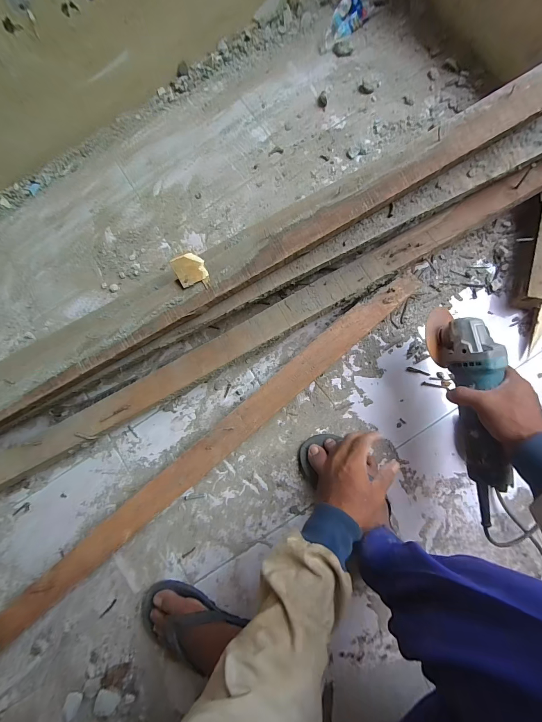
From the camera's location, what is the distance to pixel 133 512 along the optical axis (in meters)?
0.538

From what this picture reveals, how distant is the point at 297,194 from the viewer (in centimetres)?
63.2

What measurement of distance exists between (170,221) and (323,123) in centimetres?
37.9

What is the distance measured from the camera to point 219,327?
0.609m

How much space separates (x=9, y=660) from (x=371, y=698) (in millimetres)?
620

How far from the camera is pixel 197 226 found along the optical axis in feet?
2.088

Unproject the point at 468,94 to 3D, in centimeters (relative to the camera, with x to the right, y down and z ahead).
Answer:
(39.7, -53.7, 62.4)

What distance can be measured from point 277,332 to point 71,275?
45.3cm

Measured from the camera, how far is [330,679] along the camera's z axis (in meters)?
0.519

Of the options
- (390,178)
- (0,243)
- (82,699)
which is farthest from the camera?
(0,243)

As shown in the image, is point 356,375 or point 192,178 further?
point 192,178

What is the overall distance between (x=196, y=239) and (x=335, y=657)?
80.0 cm

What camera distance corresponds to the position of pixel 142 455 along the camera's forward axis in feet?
1.921

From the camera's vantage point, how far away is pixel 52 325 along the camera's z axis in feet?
2.082

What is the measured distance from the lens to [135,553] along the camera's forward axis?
563 mm

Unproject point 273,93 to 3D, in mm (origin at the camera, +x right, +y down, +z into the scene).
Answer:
(6, -573, 664)

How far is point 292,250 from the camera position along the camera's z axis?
45.0 centimetres

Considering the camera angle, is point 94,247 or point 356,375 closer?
point 356,375

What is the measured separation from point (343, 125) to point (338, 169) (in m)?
0.098

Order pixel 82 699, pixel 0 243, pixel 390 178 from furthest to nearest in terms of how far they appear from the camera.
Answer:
pixel 0 243, pixel 82 699, pixel 390 178

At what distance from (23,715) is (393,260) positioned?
1002 millimetres

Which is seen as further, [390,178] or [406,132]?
[406,132]

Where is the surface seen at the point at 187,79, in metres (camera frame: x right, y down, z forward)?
(-0.180, -0.603, 0.665)
